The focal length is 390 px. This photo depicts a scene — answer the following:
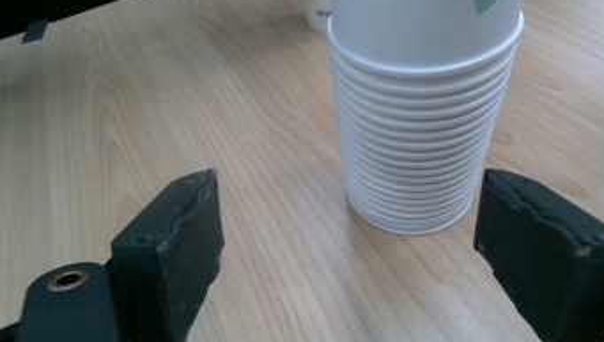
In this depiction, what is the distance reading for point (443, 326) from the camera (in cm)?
16.6

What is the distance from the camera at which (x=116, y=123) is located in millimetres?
303

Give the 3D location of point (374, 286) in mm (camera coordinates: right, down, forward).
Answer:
(35, 55, 184)

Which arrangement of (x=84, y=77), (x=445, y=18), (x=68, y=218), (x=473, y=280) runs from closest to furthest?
(x=445, y=18)
(x=473, y=280)
(x=68, y=218)
(x=84, y=77)

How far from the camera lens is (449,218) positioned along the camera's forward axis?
7.51 inches

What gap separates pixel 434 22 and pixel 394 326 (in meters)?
0.127

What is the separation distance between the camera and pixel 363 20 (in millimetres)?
124

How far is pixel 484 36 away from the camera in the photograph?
0.120 m

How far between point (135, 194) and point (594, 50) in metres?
0.339

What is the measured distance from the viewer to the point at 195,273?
83 millimetres

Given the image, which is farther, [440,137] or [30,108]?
[30,108]

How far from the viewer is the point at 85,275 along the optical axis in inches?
2.66

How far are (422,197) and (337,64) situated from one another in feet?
0.236

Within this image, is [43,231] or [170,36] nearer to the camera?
[43,231]

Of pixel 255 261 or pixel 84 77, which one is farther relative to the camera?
pixel 84 77

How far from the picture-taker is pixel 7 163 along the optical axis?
0.955 ft

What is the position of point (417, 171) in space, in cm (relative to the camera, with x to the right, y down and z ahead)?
(4.9, 0.0, 16.1)

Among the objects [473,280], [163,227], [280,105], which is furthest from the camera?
[280,105]

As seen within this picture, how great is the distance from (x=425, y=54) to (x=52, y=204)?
9.80 inches

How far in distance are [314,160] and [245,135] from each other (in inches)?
2.24

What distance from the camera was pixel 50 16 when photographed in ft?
1.540

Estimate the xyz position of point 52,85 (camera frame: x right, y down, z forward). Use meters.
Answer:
(-0.225, -0.077, 0.355)

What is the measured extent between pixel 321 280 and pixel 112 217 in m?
0.138
